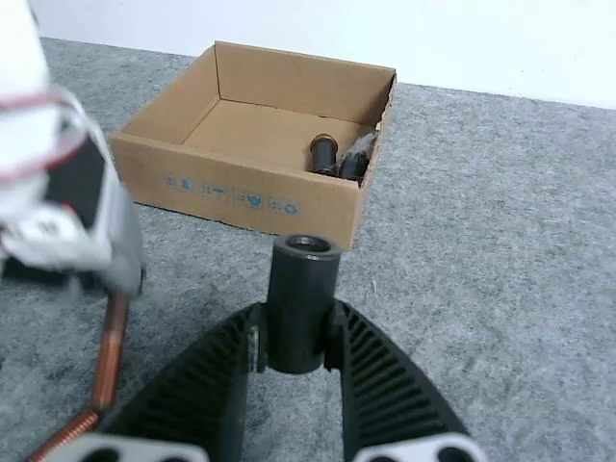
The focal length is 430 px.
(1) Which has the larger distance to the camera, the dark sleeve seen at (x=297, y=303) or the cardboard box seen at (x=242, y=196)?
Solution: the cardboard box
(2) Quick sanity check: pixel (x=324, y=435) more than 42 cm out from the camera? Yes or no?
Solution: no
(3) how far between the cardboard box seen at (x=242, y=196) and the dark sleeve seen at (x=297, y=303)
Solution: approx. 15.7 cm
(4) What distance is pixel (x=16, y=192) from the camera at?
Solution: approx. 12.1 cm
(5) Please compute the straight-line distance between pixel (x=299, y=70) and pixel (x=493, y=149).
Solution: approx. 16.7 cm
